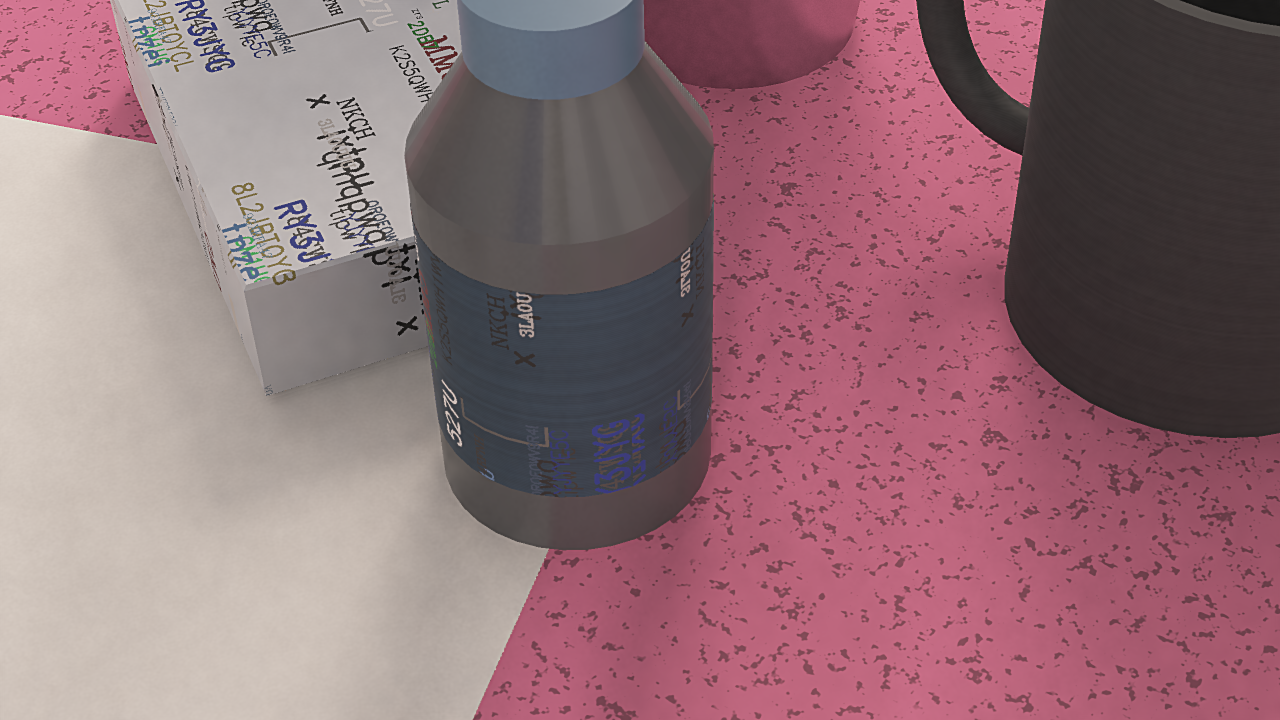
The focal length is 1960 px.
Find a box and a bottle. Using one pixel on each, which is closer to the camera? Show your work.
Box: at (297, 163), depth ≈ 40.7 cm
Bottle: at (566, 272), depth ≈ 32.1 cm
Comparison: 32.1 < 40.7
Closer to the camera: bottle
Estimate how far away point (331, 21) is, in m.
0.44
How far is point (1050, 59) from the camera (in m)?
0.37
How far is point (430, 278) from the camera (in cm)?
33.9
